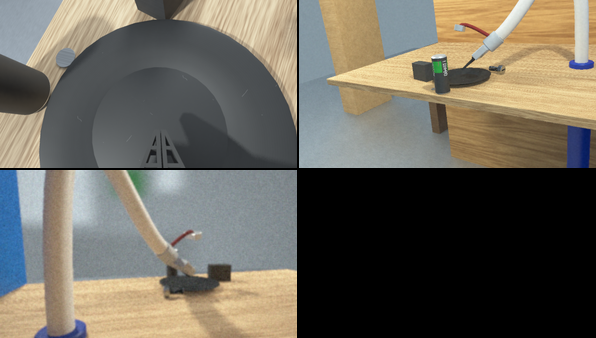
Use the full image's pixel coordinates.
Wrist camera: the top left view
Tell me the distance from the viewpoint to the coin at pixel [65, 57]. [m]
Looks like 0.217 m.
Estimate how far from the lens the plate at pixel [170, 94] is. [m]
0.182 m, roughly.
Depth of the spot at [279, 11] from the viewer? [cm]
Looks like 19.0 cm.
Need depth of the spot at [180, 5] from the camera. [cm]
Its depth is about 21.1 cm.
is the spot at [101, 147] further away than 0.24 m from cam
no
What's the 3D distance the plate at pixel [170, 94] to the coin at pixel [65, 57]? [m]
Roughly 0.133 m in a straight line.
